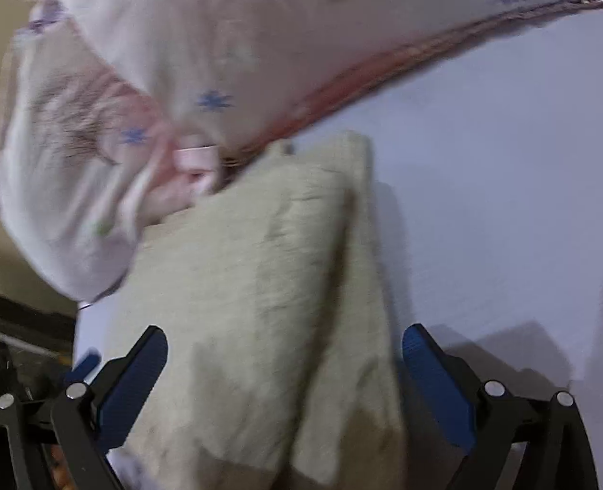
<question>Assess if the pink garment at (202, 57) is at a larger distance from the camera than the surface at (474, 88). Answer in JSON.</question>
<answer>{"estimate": true}</answer>
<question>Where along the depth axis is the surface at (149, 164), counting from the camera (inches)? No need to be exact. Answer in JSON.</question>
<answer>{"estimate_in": 10}</answer>
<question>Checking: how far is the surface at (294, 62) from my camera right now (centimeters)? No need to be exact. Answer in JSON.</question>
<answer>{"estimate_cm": 17}</answer>
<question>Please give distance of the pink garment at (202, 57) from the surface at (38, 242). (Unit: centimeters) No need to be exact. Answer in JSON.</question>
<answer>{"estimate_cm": 38}</answer>
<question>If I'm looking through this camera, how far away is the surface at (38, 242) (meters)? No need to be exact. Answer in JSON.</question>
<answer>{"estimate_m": 0.31}</answer>
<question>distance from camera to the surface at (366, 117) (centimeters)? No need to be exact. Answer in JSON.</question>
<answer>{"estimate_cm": 18}</answer>
